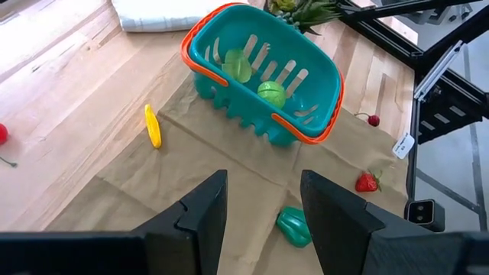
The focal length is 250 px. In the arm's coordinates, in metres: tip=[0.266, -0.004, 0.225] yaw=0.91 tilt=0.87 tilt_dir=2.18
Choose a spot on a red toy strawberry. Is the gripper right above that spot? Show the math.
Red toy strawberry: at (367, 184)
Where the gripper would land: (192, 236)
Error right in the picture ≈ 0.279 m
Error up in the picture ≈ 0.089 m
Picture right, in the arm's axes = (cos(yaw), sin(yaw)) = (cos(0.91), sin(0.91)) = (0.614, 0.790)
Picture up, in the arm's axes = (-sin(yaw), cos(yaw)) = (-0.790, 0.614)
Move = error right * picture right + error up * picture up = 0.279 * (0.614, 0.790) + 0.089 * (-0.790, 0.614) = (0.101, 0.275) m
New position = tip + move = (0.266, -0.004) + (0.101, 0.275) = (0.367, 0.271) m
Length of the move = sqrt(0.101^2 + 0.275^2) = 0.293 m
Lined up (within 0.02 m)? 0.293 >= 0.02, so no
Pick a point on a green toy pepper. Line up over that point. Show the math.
Green toy pepper: at (291, 220)
Where the gripper would land: (192, 236)
Error right in the picture ≈ 0.127 m
Error up in the picture ≈ 0.023 m
Picture right, in the arm's axes = (cos(yaw), sin(yaw)) = (cos(0.91), sin(0.91)) = (0.614, 0.790)
Picture up, in the arm's axes = (-sin(yaw), cos(yaw)) = (-0.790, 0.614)
Move = error right * picture right + error up * picture up = 0.127 * (0.614, 0.790) + 0.023 * (-0.790, 0.614) = (0.060, 0.114) m
New position = tip + move = (0.266, -0.004) + (0.060, 0.114) = (0.326, 0.110) m
Length of the move = sqrt(0.060^2 + 0.114^2) = 0.129 m
Already lined up (within 0.02 m)? 0.129 >= 0.02, so no
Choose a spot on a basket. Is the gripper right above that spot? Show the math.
Basket: at (289, 61)
Where the gripper would land: (192, 236)
Error right in the picture ≈ 0.129 m
Error up in the picture ≈ 0.281 m
Picture right, in the arm's axes = (cos(yaw), sin(yaw)) = (cos(0.91), sin(0.91)) = (0.614, 0.790)
Picture up, in the arm's axes = (-sin(yaw), cos(yaw)) = (-0.790, 0.614)
Move = error right * picture right + error up * picture up = 0.129 * (0.614, 0.790) + 0.281 * (-0.790, 0.614) = (-0.143, 0.274) m
New position = tip + move = (0.266, -0.004) + (-0.143, 0.274) = (0.123, 0.270) m
Length of the move = sqrt((-0.143)^2 + 0.274^2) = 0.309 m
Lined up (within 0.02 m)? 0.309 >= 0.02, so no
